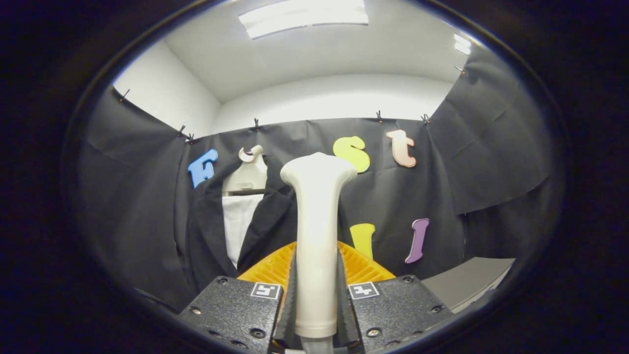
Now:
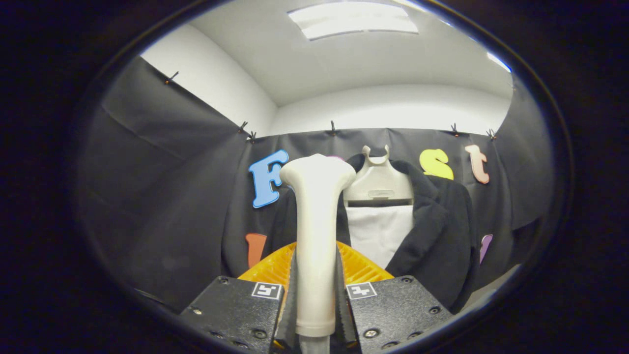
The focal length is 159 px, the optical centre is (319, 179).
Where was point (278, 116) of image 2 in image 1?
[220, 113]
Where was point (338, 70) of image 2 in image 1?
[275, 65]
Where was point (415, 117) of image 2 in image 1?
[343, 107]
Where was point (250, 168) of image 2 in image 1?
[189, 168]
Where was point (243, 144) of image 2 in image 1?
[182, 147]
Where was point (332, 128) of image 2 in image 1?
[255, 124]
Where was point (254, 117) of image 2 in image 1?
[195, 119]
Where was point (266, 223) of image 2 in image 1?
[203, 215]
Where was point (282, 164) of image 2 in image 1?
[212, 162]
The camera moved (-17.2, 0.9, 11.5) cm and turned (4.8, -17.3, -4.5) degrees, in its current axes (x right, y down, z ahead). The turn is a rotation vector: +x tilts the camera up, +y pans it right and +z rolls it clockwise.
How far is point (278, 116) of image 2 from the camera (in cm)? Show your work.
In image 1: (220, 113)
Lens distortion: too large to triangulate
Depth by eye ≈ 179.7 cm
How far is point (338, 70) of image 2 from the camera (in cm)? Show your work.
In image 1: (275, 65)
Lens distortion: too large to triangulate
Depth by eye ≈ 132.1 cm
